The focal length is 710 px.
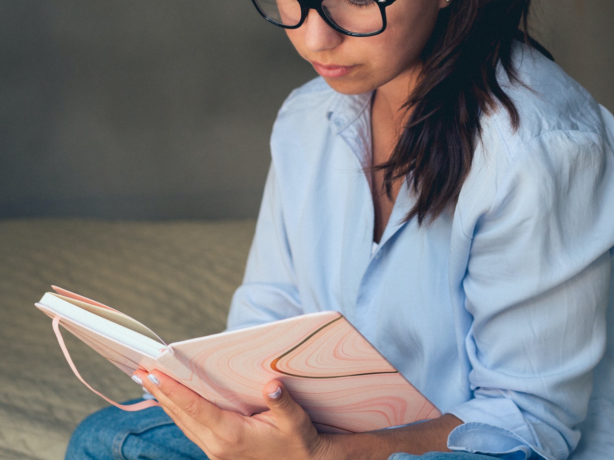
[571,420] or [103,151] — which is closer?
[571,420]

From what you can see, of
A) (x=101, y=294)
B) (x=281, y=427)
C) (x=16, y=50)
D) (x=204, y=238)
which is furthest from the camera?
(x=16, y=50)

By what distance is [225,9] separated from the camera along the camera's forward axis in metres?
2.96

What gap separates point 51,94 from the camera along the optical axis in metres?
2.83

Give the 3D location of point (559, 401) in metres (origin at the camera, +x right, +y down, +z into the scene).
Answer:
(0.29, 0.20, 0.81)

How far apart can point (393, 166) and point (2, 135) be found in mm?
2273

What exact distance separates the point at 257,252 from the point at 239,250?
3.20ft

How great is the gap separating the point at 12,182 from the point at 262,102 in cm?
107

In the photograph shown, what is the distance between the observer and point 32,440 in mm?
1209

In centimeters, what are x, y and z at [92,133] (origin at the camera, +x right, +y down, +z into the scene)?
(-88, -40, 291)

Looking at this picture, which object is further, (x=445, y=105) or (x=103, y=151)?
(x=103, y=151)

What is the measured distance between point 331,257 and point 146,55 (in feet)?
6.92

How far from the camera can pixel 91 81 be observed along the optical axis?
2865 millimetres

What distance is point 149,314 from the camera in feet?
5.79

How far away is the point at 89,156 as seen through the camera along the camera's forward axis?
292 centimetres

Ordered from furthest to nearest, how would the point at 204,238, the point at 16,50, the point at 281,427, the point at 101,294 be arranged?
the point at 16,50 → the point at 204,238 → the point at 101,294 → the point at 281,427

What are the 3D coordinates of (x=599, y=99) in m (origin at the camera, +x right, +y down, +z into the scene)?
(1.25, -0.56, 3.05)

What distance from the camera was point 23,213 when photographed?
9.43 ft

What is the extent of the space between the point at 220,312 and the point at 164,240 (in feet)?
1.62

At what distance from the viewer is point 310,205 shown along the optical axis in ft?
3.54

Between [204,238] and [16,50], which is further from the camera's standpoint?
[16,50]

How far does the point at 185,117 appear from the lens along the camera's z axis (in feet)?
9.83

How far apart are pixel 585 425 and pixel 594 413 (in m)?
0.02
